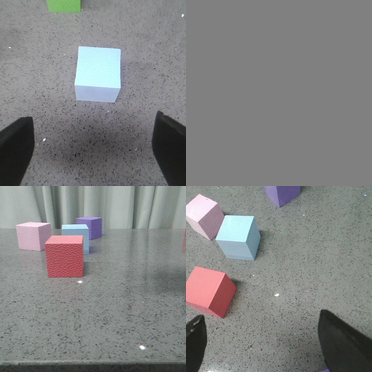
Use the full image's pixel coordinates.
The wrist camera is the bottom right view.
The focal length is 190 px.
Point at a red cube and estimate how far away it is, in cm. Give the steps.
Location: (207, 291)
Edges: (186, 281), (231, 300)
Size in the image = √((231 − 186)² + (300 − 281)²) = 49 px
True size ≈ 8.3 cm
Depth = focal length × true size ÷ size in the image = 190 × 8.3 ÷ 49 = 32.2 cm
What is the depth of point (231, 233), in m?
0.344
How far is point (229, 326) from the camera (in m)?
0.328
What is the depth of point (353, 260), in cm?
34.0
